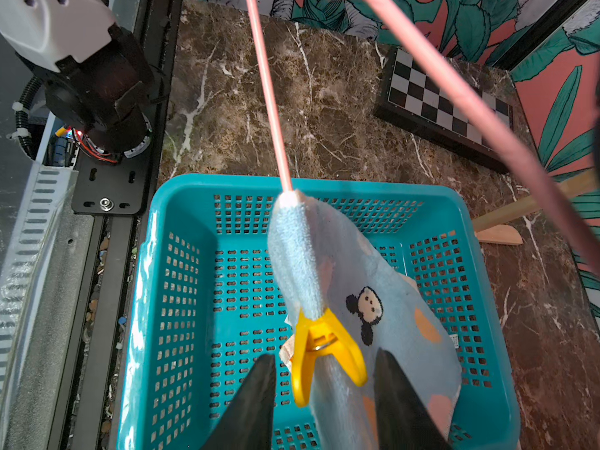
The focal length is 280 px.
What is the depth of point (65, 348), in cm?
28.3
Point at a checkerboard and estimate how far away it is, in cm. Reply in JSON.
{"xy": [413, 99], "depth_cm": 49.5}
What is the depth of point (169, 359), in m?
0.245
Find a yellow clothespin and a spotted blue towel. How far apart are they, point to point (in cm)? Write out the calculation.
Yellow clothespin: at (323, 337), depth ~ 11.9 cm
Spotted blue towel: at (312, 270), depth ~ 12.5 cm
Gap across the image ~ 2.5 cm
Depth gap = 12.5 - 11.9 = 0.6 cm
Distance = sqrt(gap across the image**2 + depth gap**2) = sqrt(2.5**2 + 0.6**2) = 2.6 cm
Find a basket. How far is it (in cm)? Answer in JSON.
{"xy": [208, 309], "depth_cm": 32.2}
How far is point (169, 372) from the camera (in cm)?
24.2
